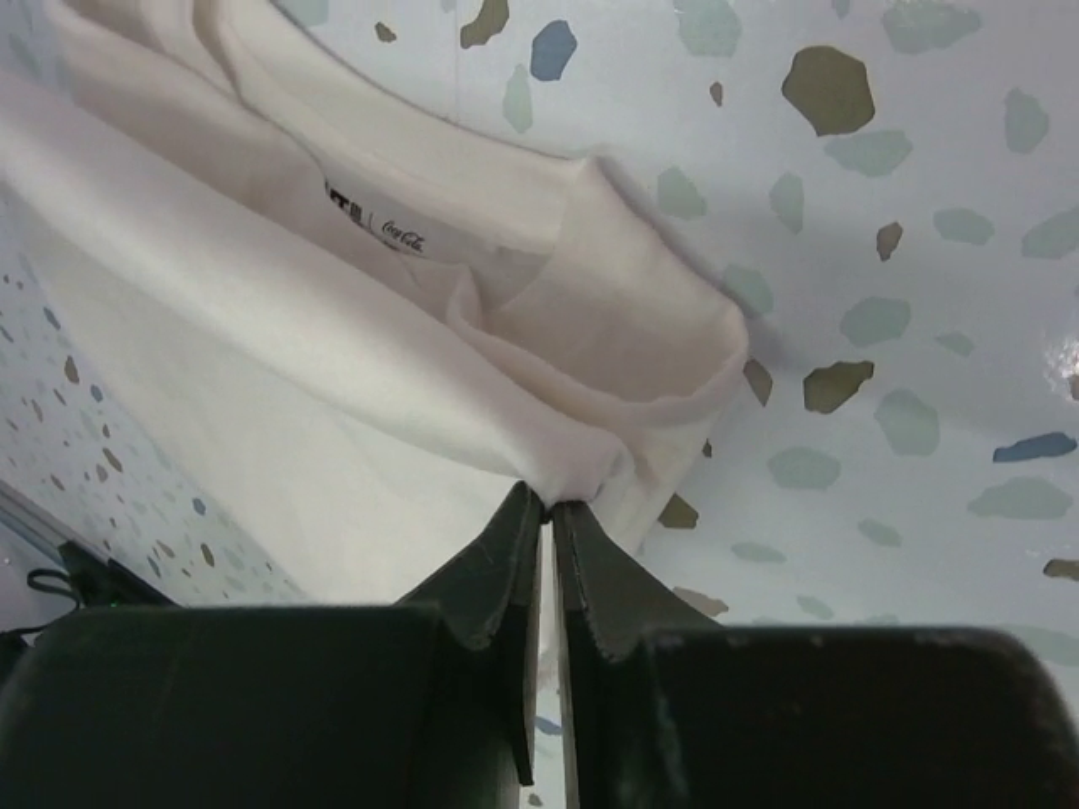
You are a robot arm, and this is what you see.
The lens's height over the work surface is 168 millimetres.
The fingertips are 65 millimetres off the work surface.
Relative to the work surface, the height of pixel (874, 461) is 0 millimetres.
